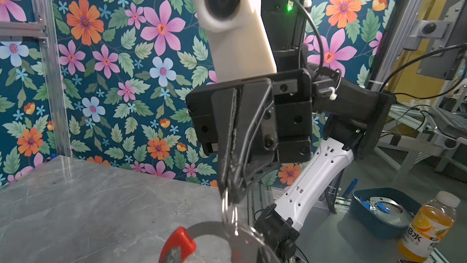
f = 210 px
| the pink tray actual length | pink tray not found |
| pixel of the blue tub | (x=380, y=211) |
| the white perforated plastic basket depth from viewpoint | white perforated plastic basket not visible |
